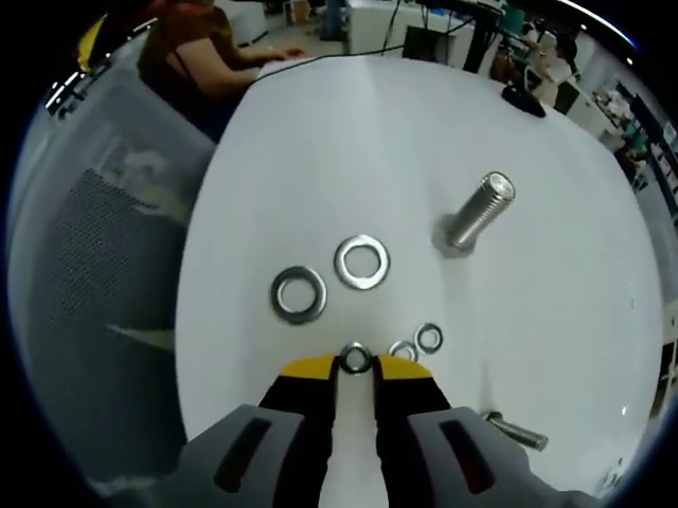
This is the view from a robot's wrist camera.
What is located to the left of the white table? A grey mesh-like bin
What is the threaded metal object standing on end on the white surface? A bolt
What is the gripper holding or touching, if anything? A small metal ring
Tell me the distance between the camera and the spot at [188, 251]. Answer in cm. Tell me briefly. 14.8cm, roughly.
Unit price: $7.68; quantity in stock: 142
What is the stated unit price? The stated unit price is $7.68.
